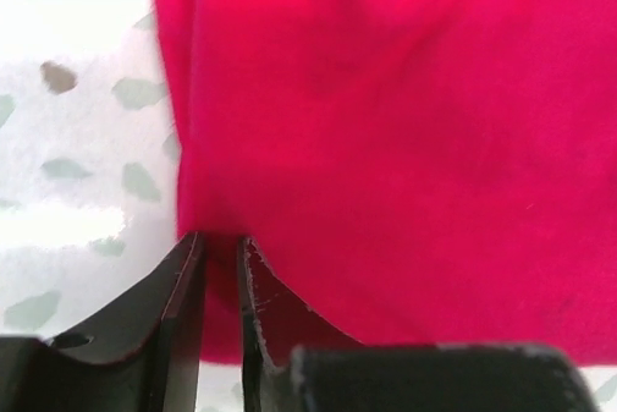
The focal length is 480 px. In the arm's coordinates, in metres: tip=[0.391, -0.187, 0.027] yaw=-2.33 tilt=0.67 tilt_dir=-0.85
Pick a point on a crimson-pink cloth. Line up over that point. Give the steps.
Crimson-pink cloth: at (397, 44)
Spot straight below the gripper: (218, 234)
Gap right in the picture ≈ 0.056 m
Gap up in the picture ≈ 0.061 m
Picture right, in the arm's axes = (cos(yaw), sin(yaw)) = (cos(-2.33), sin(-2.33)) = (-0.688, -0.725)
Picture up, in the arm's axes = (-sin(yaw), cos(yaw)) = (0.725, -0.688)
Move = gap right × picture right + gap up × picture up = 0.056 × (-0.688, -0.725) + 0.061 × (0.725, -0.688) = (0.006, -0.083) m
Target = tip + move = (0.391, -0.187) + (0.006, -0.083) = (0.397, -0.270) m
Length of the move = √(0.006² + (-0.083)²) = 0.083 m
Already lined up (within 0.02 m)? 0.083 ≥ 0.02, so no
